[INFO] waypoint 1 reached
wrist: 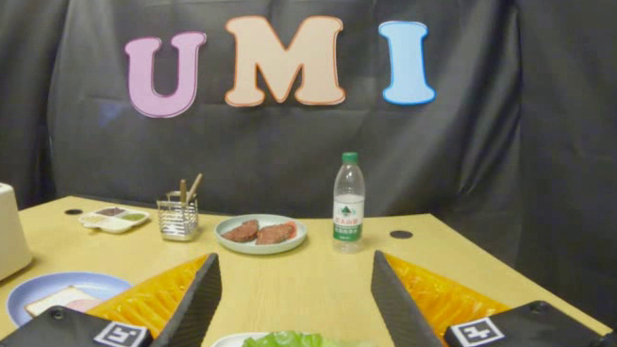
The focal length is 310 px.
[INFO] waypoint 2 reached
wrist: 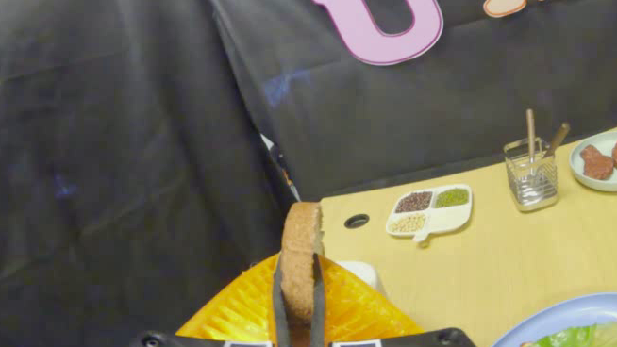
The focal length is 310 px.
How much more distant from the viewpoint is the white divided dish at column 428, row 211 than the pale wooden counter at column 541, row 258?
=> 23.6 cm
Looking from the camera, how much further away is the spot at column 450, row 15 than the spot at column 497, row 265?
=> 24.3 cm
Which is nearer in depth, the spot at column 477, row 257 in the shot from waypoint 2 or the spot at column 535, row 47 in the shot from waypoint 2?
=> the spot at column 477, row 257 in the shot from waypoint 2
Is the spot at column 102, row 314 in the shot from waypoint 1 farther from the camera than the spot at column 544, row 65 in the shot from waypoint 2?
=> nope
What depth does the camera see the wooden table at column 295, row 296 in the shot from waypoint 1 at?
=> 46.6 cm
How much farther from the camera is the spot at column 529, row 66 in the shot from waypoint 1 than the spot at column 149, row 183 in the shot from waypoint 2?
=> 22.3 cm
